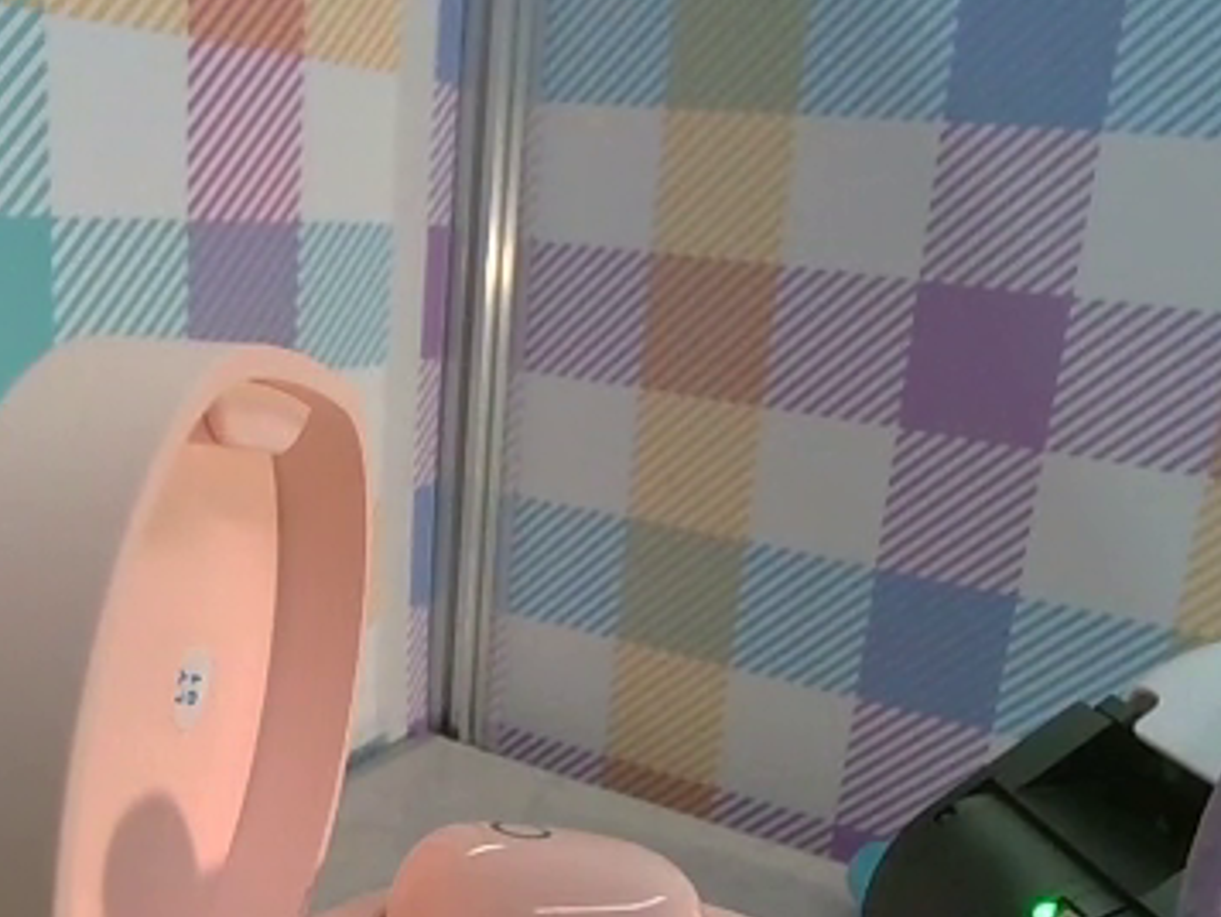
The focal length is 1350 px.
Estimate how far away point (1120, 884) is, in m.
0.219
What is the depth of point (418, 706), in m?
0.993
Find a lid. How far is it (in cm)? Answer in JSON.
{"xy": [179, 727], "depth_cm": 8.7}
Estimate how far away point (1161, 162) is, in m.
0.713
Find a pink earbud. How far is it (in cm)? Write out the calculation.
Position in the image: (504, 905)
Endpoints: (388, 910), (702, 910)
Span in pixels = 702 - 388 = 314 px
Actual span: about 2.1 cm
Depth = focal length * actual span / span in pixels = 1350 * 2.1 / 314 = 9.0 cm
